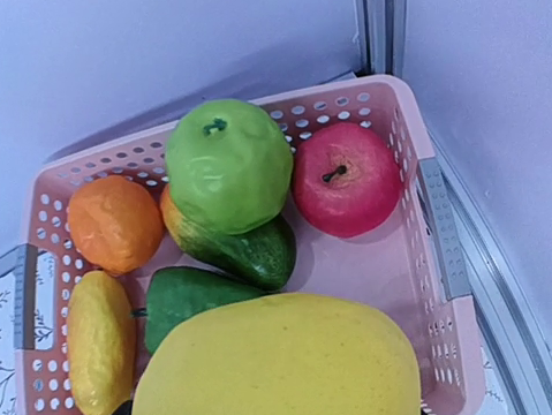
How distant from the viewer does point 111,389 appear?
0.236 meters

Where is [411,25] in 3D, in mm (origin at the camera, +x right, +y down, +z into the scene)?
(110, -146, 282)

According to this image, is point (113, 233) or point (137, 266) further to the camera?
point (137, 266)

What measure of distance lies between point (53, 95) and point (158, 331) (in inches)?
7.33

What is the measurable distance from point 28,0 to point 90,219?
15.7 cm

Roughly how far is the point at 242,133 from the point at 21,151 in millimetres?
209

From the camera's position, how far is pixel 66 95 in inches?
10.10

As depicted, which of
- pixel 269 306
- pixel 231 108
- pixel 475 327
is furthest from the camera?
pixel 231 108

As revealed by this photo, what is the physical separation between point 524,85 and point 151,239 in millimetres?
267

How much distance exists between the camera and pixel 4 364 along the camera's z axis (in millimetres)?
316

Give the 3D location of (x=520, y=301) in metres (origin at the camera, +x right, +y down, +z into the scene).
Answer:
(0.195, 0.073, 0.266)

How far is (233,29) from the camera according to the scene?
10.78 inches

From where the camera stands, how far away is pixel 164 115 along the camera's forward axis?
322 millimetres

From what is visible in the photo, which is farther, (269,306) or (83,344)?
(83,344)

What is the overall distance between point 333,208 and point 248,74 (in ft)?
0.504

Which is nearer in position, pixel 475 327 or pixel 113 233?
pixel 475 327

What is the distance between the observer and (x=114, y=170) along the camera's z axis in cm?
29.0

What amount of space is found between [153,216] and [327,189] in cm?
13.0

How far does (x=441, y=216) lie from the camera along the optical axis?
0.198 m

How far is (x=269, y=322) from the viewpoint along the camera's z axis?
7.9 centimetres

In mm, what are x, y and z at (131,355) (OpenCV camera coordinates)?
(-107, 111, 266)

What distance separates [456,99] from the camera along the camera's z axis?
0.899 feet

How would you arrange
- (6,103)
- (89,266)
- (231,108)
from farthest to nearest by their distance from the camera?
(89,266) > (6,103) > (231,108)
